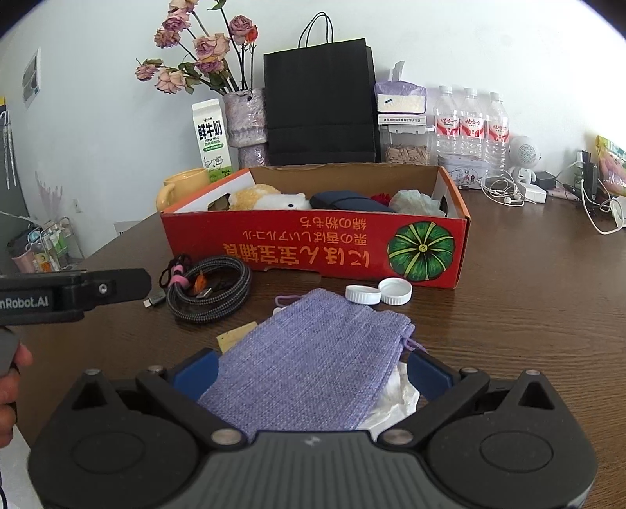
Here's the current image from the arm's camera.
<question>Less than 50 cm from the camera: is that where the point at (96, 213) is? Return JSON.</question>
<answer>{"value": false}</answer>
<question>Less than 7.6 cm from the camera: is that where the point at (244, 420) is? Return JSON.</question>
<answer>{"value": false}</answer>
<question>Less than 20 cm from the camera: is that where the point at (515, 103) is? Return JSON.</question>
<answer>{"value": false}</answer>
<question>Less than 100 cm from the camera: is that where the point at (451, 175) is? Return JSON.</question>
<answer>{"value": true}</answer>
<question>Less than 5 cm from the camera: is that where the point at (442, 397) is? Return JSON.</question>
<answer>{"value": false}</answer>
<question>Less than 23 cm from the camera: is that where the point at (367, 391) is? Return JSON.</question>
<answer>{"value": true}</answer>
